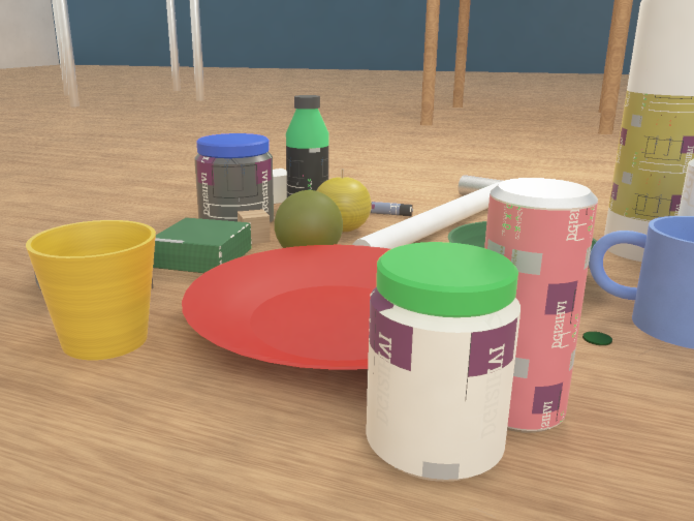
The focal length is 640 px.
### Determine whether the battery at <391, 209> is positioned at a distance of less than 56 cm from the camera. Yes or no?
no

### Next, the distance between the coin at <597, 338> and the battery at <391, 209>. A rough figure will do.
35 cm

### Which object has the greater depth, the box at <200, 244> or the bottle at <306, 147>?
the bottle

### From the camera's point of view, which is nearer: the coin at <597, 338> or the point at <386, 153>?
the coin at <597, 338>

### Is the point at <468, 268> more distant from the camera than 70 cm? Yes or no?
no

